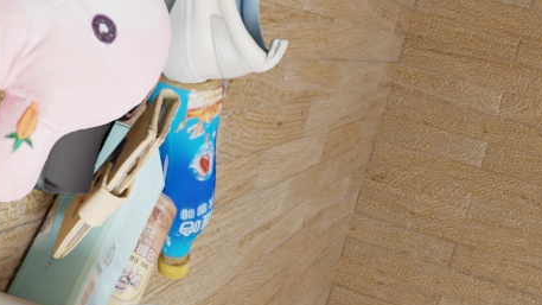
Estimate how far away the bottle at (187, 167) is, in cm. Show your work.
Endpoints: (187, 84), (183, 277)
Actual span: about 16.9 cm
Span in the image = sqrt((187 - 183)^2 + (277 - 84)^2) = 193 px
Focal length: about 1090 px
Depth = focal length * actual span / span in the image = 1090 * 16.9 / 193 = 95.4 cm
